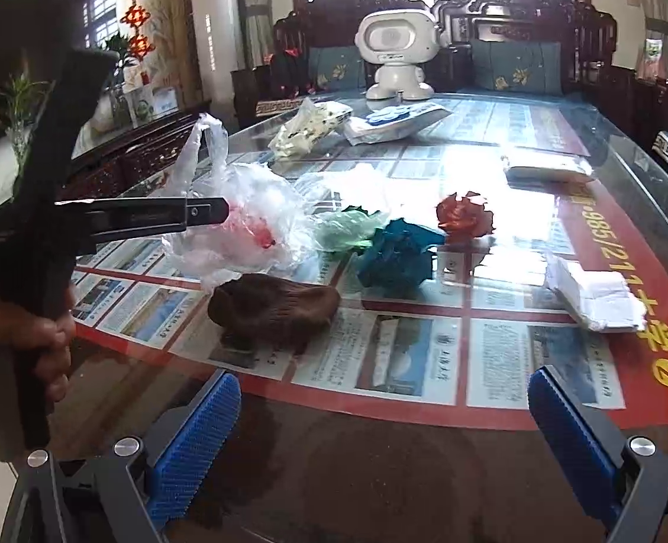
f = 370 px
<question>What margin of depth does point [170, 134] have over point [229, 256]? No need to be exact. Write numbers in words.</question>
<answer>One hundred twenty-seven centimetres.</answer>
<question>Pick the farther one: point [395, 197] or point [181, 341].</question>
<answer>Point [395, 197].</answer>
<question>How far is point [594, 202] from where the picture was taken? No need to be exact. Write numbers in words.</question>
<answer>Thirty-four centimetres.</answer>
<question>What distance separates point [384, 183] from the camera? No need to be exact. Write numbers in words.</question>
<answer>Forty-four centimetres.</answer>
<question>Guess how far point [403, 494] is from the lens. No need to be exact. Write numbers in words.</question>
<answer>Fourteen centimetres.</answer>
